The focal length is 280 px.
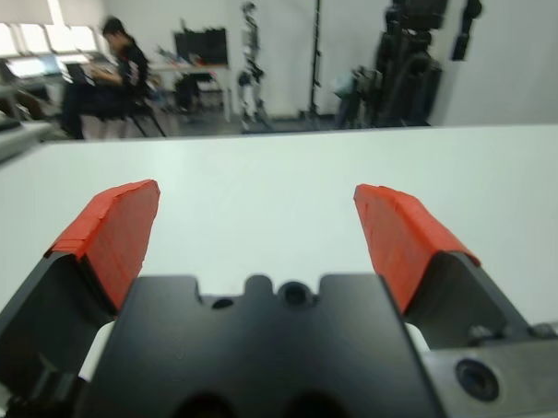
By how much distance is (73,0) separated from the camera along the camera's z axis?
3878mm

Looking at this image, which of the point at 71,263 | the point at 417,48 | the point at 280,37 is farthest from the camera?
the point at 280,37

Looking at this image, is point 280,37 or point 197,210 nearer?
point 197,210

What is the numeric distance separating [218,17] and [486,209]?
433.0cm

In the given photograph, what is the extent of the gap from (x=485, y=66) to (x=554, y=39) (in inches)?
17.59

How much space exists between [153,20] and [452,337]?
4.938 meters

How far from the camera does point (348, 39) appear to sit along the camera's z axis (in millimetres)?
3338

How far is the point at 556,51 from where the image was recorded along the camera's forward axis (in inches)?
78.49

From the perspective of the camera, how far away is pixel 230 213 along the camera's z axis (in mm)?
354

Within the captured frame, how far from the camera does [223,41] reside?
11.449 ft

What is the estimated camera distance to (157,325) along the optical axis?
0.161 feet

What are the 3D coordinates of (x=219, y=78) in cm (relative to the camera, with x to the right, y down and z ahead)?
(-79.7, -173.2, 366.5)

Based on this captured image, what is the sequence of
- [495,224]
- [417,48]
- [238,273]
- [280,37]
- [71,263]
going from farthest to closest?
[280,37] > [417,48] > [495,224] > [238,273] > [71,263]

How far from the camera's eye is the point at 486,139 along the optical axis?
0.645 m

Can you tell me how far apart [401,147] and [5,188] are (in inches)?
27.88

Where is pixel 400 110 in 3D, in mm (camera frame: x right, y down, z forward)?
(864, -706, 2061)

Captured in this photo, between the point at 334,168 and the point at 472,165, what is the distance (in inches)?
9.48

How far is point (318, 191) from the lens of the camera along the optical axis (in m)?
0.413

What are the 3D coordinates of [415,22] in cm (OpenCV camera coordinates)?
(88.1, -120.9, 187.1)

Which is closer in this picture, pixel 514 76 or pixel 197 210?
pixel 197 210

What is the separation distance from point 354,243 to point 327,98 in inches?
147.33

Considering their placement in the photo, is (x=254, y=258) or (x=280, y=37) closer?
(x=254, y=258)

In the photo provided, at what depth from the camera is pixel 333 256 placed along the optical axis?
287 millimetres
